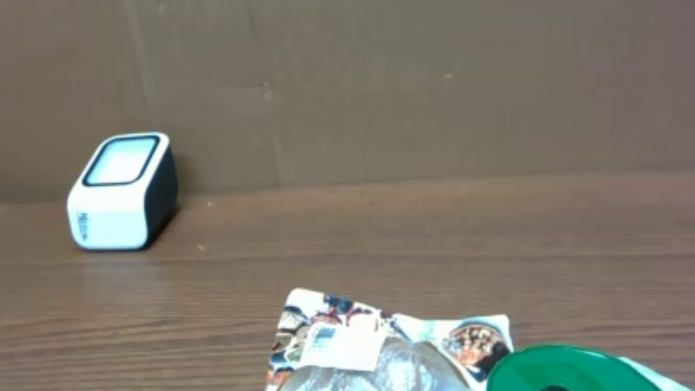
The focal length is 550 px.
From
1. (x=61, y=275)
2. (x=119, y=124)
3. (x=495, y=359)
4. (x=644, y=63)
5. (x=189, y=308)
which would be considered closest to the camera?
(x=495, y=359)

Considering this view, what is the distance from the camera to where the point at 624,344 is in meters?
0.37

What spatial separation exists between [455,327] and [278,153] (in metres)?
0.34

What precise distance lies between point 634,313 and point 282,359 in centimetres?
23.9

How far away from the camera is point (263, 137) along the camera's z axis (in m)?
0.63

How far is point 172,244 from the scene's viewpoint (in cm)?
54.2

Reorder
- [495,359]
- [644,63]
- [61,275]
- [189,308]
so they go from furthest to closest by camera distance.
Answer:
1. [644,63]
2. [61,275]
3. [189,308]
4. [495,359]

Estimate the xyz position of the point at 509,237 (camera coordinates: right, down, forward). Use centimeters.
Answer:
(13.8, 3.7, 50.0)

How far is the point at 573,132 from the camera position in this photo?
0.59 metres

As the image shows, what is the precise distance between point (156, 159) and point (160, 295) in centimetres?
16.0

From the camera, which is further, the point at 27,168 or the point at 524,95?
the point at 27,168

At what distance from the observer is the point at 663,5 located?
53.1 centimetres

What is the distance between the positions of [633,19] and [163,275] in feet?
1.59

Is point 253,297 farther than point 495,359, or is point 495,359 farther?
point 253,297

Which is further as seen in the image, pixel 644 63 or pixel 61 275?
pixel 644 63

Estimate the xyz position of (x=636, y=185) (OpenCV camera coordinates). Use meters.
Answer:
(0.272, -0.009, 0.569)

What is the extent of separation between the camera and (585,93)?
1.869 ft

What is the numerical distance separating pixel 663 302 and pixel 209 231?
0.39 m

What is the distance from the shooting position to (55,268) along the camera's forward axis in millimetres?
518

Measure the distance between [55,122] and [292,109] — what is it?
1.014 ft

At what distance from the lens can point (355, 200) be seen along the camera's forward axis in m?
0.60

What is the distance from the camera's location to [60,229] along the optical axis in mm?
602

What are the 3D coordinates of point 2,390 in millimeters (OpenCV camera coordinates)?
(-249, 142, 362)
